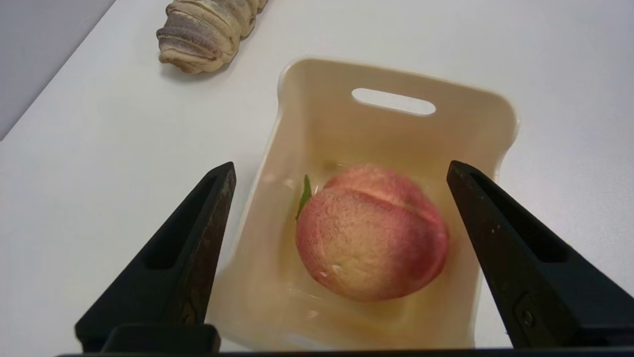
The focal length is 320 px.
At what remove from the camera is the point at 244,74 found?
0.949 feet

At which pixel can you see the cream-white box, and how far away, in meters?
[321,124], 0.192 meters

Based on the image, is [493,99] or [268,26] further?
[268,26]

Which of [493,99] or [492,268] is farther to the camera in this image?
[493,99]

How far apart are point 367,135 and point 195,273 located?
138mm

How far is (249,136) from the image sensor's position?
0.892ft

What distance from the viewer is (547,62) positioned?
0.851 ft

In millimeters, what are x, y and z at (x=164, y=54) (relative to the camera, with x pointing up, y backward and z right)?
(106, -267, -128)

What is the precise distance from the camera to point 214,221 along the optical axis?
0.316ft

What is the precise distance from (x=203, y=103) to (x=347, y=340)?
226mm

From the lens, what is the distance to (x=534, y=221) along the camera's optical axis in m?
0.090

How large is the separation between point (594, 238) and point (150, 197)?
337 mm

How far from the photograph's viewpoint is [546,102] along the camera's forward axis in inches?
9.85

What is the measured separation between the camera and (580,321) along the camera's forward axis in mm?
64

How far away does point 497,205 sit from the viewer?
101 millimetres

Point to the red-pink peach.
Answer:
(371,233)

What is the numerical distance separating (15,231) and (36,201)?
0.096ft

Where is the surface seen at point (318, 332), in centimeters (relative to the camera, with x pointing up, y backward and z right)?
(-10.0, -21.0, 0.2)

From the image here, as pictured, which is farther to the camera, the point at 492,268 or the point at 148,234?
the point at 148,234
